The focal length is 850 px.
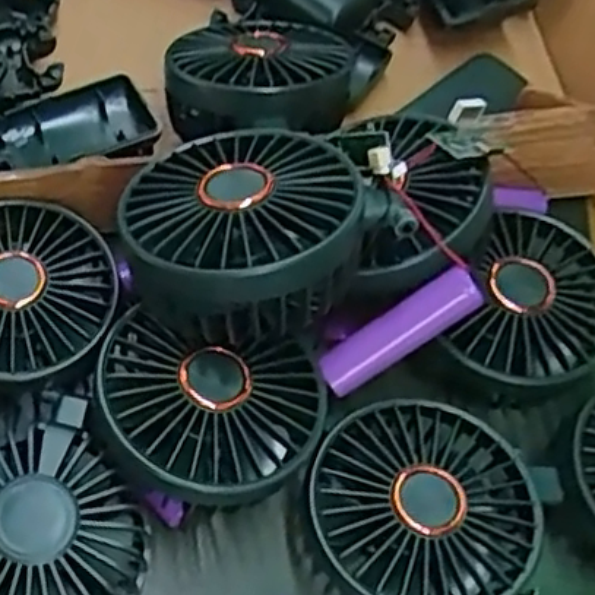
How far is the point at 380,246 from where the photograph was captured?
341 millimetres

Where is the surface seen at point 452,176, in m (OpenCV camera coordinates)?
(0.058, -0.046, 0.355)

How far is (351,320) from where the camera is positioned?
0.36 metres

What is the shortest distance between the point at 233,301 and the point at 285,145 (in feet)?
0.26

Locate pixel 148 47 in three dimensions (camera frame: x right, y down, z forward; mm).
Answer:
(-91, -149, 513)

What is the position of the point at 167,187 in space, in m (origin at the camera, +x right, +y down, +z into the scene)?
(-0.049, -0.041, 0.316)

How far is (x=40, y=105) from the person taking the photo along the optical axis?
405 mm

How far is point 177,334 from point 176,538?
9.0 centimetres

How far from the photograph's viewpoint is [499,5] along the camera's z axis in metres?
0.48

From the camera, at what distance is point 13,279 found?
34.1 cm

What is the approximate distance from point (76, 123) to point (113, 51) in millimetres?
117

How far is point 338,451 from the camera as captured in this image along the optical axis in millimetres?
338

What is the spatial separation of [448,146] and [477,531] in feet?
0.49

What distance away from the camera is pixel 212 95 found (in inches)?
15.31

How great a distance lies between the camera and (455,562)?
0.33 metres

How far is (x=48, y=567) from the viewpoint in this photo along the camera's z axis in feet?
0.94
